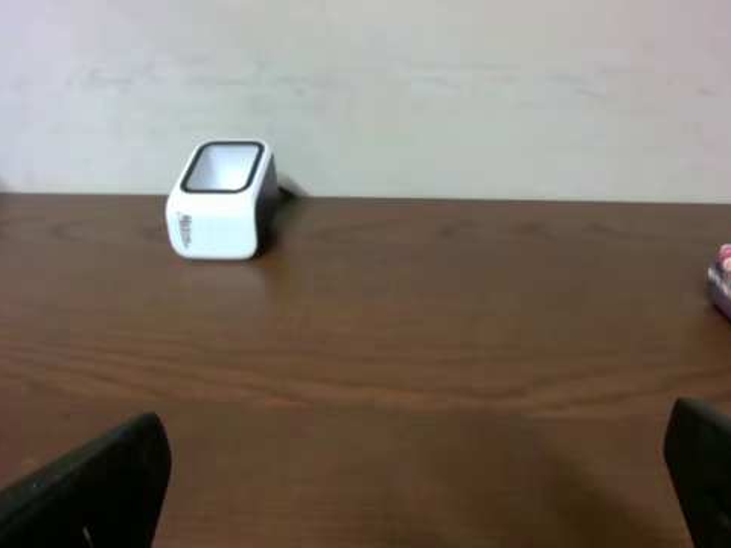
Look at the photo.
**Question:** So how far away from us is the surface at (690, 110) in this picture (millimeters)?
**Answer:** 504

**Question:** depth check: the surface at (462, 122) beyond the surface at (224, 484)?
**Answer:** yes

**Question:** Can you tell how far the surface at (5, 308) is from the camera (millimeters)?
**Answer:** 452

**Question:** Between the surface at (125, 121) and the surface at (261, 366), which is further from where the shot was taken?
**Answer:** surface at (125, 121)

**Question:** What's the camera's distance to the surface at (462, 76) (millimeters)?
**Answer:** 528

